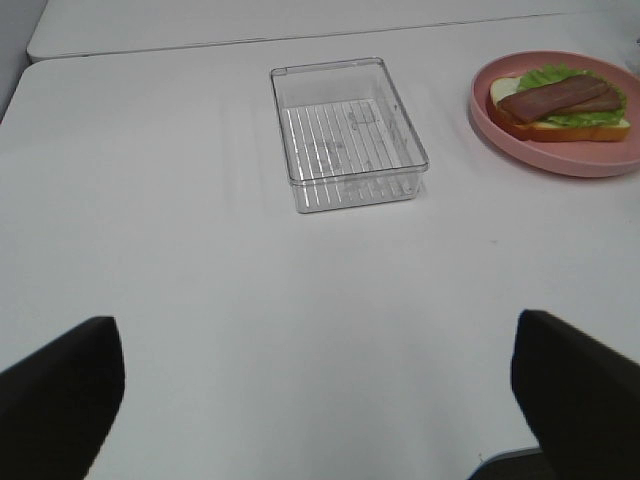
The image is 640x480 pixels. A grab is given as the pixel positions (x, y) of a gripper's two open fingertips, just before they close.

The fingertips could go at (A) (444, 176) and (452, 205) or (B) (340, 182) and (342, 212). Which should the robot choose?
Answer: B

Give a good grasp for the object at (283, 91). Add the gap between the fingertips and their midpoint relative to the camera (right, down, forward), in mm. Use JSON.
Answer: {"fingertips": [[373, 127], [417, 118]], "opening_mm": 51, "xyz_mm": [86, -105, 544]}

